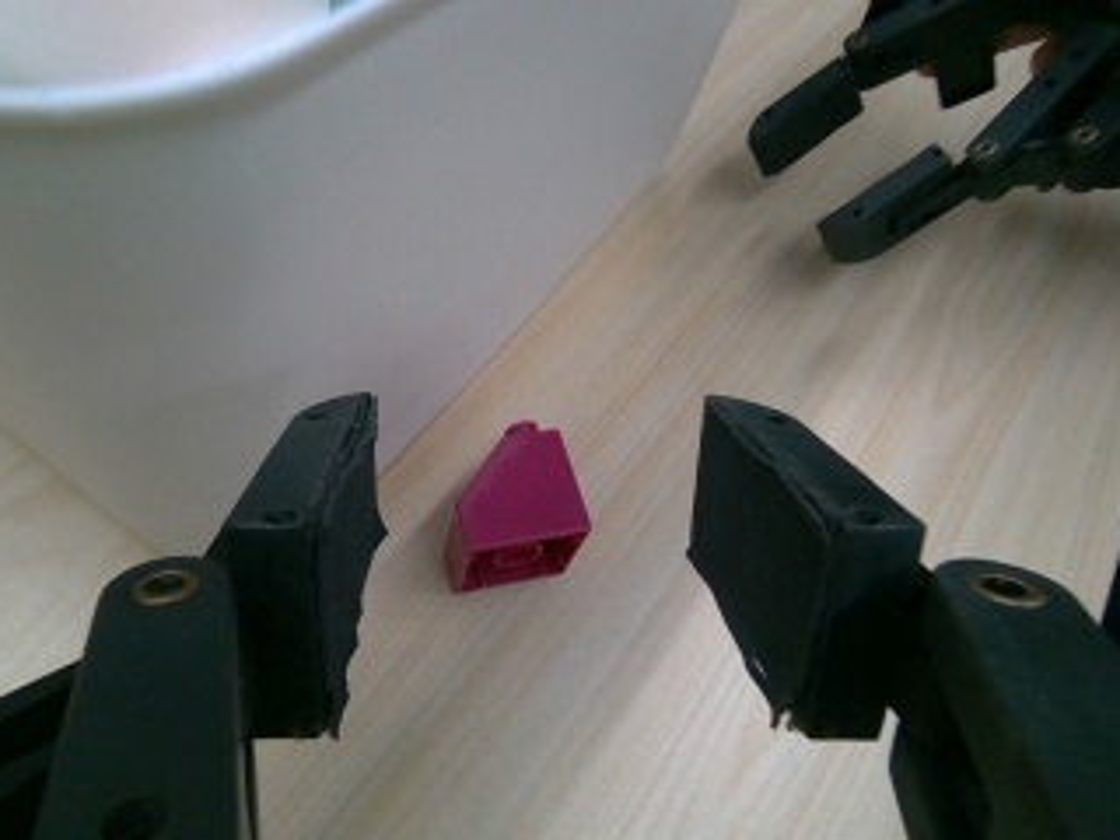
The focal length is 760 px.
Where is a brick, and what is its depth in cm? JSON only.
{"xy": [523, 512], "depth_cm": 18.4}
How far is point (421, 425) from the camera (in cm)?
21.9
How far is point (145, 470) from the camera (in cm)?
14.5
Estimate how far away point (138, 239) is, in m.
0.09
